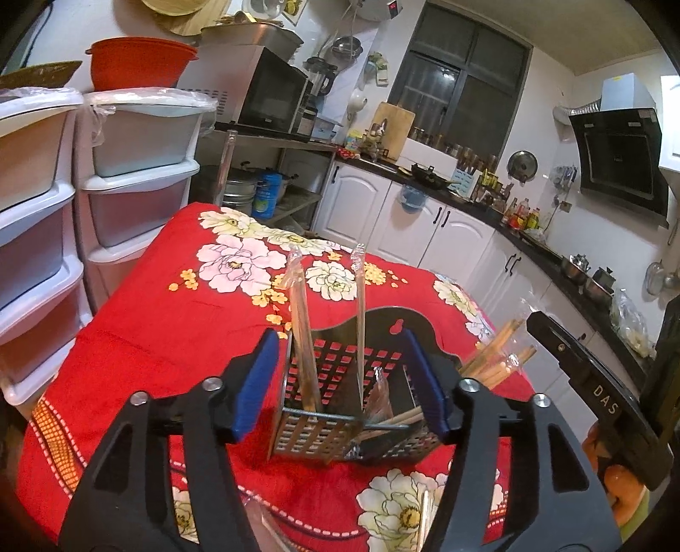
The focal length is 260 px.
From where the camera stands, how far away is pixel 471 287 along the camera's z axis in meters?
1.724

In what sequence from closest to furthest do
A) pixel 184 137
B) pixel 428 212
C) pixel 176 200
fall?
pixel 184 137 < pixel 176 200 < pixel 428 212

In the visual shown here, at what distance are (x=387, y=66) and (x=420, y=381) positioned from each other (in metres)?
2.435

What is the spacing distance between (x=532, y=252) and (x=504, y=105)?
1.594 metres

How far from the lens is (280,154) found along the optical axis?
1.679 m

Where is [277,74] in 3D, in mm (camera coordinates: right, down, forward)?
(-199, -627, 649)

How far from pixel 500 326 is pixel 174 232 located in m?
1.463

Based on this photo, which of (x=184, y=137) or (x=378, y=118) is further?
(x=378, y=118)

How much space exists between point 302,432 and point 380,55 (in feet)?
7.766

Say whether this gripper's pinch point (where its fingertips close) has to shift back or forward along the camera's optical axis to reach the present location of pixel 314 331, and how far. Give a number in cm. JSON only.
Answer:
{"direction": "forward", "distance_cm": 7.9}

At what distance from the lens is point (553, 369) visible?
2.212ft

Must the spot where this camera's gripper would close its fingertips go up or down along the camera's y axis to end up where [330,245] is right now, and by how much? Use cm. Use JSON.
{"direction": "up", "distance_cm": 9.6}

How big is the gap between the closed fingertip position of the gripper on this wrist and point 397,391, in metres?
0.127

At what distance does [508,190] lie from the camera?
1844mm

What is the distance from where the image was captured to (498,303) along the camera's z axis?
1299mm

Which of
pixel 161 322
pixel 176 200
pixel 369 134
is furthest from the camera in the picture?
pixel 369 134

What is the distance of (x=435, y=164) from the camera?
1.984 m

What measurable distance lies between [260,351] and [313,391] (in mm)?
109

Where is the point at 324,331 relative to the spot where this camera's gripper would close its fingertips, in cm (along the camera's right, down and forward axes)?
(-1.2, 1.5, 8.2)

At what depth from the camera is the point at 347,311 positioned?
1.435 ft

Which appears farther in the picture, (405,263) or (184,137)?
(405,263)

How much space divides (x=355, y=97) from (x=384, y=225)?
103.8cm

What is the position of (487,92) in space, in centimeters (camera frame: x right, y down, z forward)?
(134.3, -162.2, 167.8)

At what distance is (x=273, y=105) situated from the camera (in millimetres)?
738

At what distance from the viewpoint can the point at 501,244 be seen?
1.463 m

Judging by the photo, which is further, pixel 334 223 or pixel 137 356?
pixel 334 223

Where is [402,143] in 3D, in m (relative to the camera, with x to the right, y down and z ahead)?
(0.523, -1.064, 1.964)
